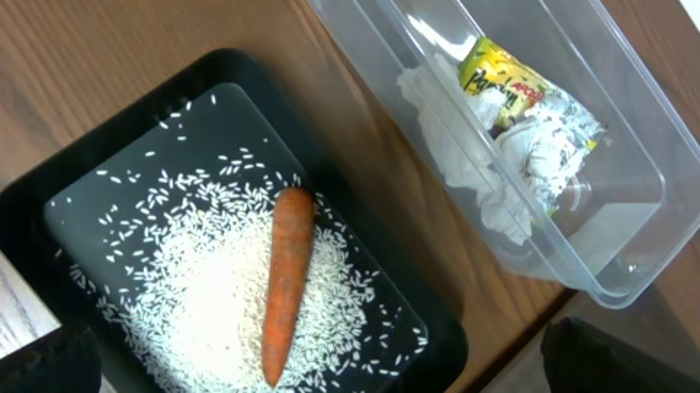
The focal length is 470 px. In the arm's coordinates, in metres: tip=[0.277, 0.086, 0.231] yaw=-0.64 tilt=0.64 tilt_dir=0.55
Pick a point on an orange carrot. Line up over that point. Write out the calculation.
Orange carrot: pixel (286, 280)
Spot straight below the gripper: (224, 271)
Offset right in the image ~ 0.039 m
Offset up in the image ~ -0.004 m
Image right, in the arm's axes = (cos(yaw), sin(yaw)) = (cos(-0.64), sin(-0.64)) = (0.802, -0.597)
Image up, in the arm's axes = (-sin(yaw), cos(yaw)) = (0.597, 0.802)
Move = offset right * image right + offset up * image up = 0.039 * (0.802, -0.597) + (-0.004) * (0.597, 0.802) = (0.029, -0.026) m
Goal = tip + move = (0.277, 0.086) + (0.029, -0.026) = (0.306, 0.060) m
Distance to move = sqrt(0.029**2 + (-0.026)**2) = 0.039 m
Lined up already (within 0.02 m)? 0.039 >= 0.02, so no
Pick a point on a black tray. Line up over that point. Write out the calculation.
Black tray: pixel (39, 213)
Spot straight below the gripper: (224, 271)
Offset right in the image ~ -0.117 m
Offset up in the image ~ 0.036 m
Image right, in the arm's axes = (cos(yaw), sin(yaw)) = (cos(-0.64), sin(-0.64)) = (0.802, -0.597)
Image up, in the arm's axes = (-sin(yaw), cos(yaw)) = (0.597, 0.802)
Move = offset right * image right + offset up * image up = -0.117 * (0.802, -0.597) + 0.036 * (0.597, 0.802) = (-0.072, 0.099) m
Goal = tip + move = (0.277, 0.086) + (-0.072, 0.099) = (0.205, 0.185) m
Distance to move = sqrt((-0.072)**2 + 0.099**2) = 0.122 m
Lined up already (within 0.02 m)? 0.122 >= 0.02, so no
